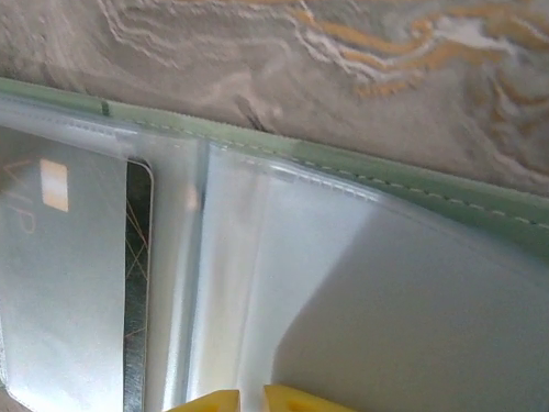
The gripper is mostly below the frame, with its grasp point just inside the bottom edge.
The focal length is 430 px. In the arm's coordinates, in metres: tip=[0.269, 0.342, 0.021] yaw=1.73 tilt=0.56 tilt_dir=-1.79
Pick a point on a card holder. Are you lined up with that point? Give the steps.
Card holder: at (297, 277)
Where the gripper would land: (262, 398)
Error right in the image: about 0.009 m
Error up in the image: about 0.030 m
Image right, in the arm's axes = (cos(yaw), sin(yaw)) = (cos(1.73), sin(1.73)) = (-0.159, 0.987)
Image up, in the arm's axes = (-sin(yaw), cos(yaw)) = (-0.987, -0.159)
Move = error right * image right + error up * image up = 0.009 * (-0.159, 0.987) + 0.030 * (-0.987, -0.159) = (-0.031, 0.004) m
Target = tip + move = (0.269, 0.342) + (-0.031, 0.004) = (0.238, 0.346) m
Length of the move = sqrt((-0.031)^2 + 0.004^2) = 0.031 m
Lined up (within 0.02 m)? 0.031 >= 0.02, so no
